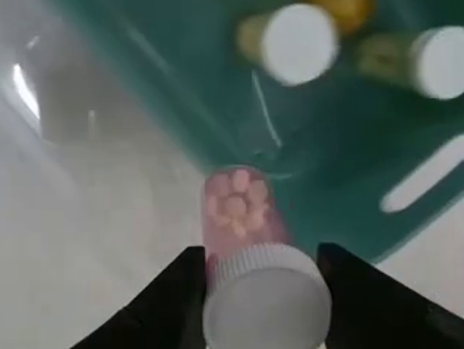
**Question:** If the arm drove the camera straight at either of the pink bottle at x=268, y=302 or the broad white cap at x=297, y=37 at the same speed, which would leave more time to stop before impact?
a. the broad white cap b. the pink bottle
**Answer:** a.

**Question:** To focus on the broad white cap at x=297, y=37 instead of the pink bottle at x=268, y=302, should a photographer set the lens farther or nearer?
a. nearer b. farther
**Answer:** b.

